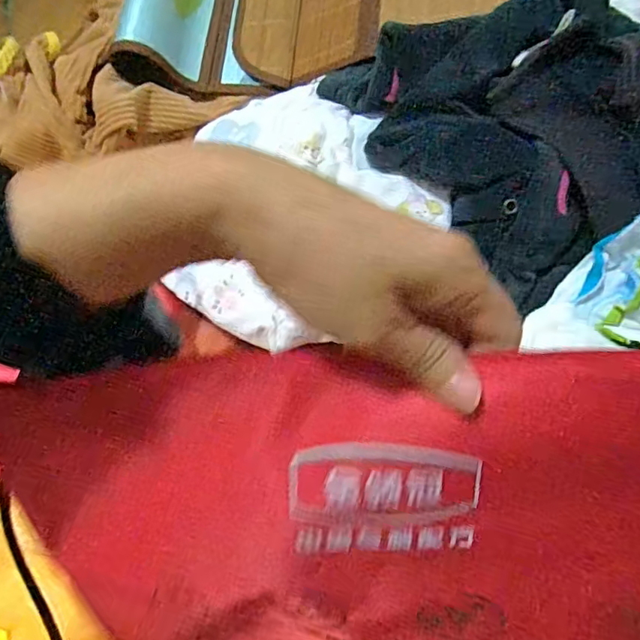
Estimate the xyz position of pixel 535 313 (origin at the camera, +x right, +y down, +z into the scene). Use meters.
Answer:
(0.178, -0.007, 0.457)

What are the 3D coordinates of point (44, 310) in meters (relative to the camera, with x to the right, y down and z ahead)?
(-0.105, -0.004, 0.200)

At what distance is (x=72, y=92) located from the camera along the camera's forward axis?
1.668ft

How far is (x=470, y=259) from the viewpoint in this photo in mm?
189

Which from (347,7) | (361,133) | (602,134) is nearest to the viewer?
(602,134)

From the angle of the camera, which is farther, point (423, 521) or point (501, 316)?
point (423, 521)

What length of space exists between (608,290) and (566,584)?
0.955 ft

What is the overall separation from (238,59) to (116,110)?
0.14 m

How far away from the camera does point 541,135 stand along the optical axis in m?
0.45

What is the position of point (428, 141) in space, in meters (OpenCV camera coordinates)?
(0.095, -0.160, 0.474)

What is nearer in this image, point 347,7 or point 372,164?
point 372,164

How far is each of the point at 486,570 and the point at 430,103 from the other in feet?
1.24

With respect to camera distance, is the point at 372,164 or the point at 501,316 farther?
the point at 372,164

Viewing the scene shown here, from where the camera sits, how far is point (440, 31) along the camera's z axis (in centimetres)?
45.8

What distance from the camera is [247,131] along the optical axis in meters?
0.52

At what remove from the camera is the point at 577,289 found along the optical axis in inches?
18.35

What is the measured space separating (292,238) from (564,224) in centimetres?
36.3

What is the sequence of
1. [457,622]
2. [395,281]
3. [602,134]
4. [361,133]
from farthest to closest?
[361,133], [602,134], [457,622], [395,281]

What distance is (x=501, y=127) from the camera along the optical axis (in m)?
0.46

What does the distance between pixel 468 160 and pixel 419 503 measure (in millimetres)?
336

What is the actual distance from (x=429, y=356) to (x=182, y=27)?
0.50m

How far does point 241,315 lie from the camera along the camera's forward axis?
17.63 inches

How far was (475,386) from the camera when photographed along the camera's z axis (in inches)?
7.98
